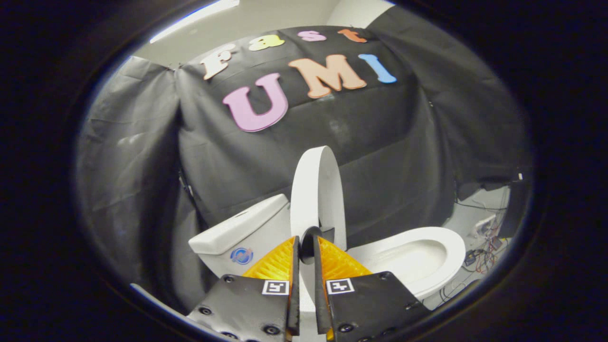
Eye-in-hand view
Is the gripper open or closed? Nearly closed, with a narrow gap
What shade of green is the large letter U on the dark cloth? It isn't green; it's purple
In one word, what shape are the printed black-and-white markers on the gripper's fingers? Square
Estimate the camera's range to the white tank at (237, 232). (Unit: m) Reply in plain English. From the viewpoint of this photo, the white tank at (237, 232) is 0.278 m away.
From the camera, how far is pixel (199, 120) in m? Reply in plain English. Pixel (199, 120) has a depth from the camera of 0.632 m.
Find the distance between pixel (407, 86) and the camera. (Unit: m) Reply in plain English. Measured from the camera, pixel (407, 86) is 0.676 m away.
